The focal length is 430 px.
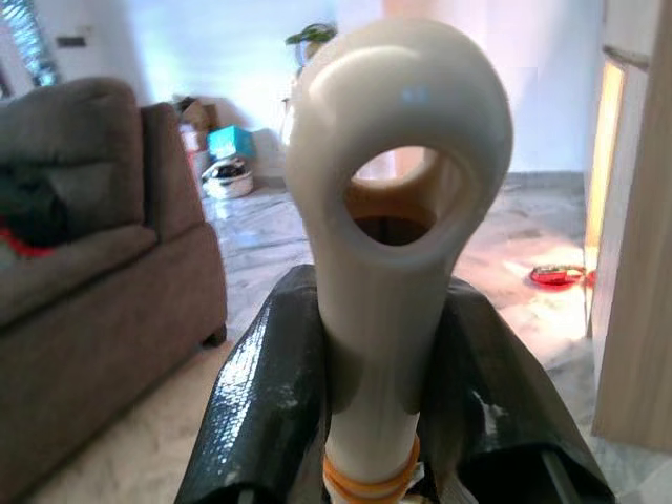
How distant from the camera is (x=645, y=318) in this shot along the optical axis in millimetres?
797

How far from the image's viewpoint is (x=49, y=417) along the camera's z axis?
3.038 feet

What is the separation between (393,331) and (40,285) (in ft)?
3.36

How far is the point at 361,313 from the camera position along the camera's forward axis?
2.57 inches

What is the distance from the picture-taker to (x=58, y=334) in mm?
913

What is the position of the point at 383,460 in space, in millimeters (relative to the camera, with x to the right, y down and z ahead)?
(10, 46, 91)

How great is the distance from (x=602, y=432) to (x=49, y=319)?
1.22m

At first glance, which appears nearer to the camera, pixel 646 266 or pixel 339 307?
pixel 339 307

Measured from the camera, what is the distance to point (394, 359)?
0.231ft

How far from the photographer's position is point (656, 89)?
2.208ft

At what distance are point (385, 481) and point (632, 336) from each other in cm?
92.2

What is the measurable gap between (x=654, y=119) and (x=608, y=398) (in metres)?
0.57

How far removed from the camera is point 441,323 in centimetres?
7.7

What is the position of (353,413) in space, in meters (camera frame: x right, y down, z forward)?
(0.003, 0.031, 0.080)

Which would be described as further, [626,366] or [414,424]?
[626,366]

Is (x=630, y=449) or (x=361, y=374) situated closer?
(x=361, y=374)

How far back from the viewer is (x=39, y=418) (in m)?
0.90
